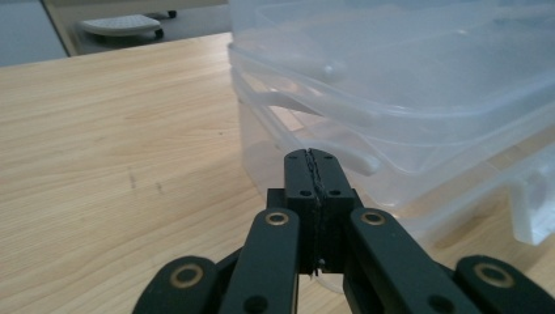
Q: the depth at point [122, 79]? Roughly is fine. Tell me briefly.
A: I'd estimate 0.38 meters.
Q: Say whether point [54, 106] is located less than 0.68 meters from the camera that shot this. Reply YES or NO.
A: YES
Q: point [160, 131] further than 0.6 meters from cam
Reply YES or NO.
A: NO
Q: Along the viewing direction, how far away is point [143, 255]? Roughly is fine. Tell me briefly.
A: I'd estimate 0.22 meters.
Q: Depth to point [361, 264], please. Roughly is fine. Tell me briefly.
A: Somewhere near 0.07 meters.
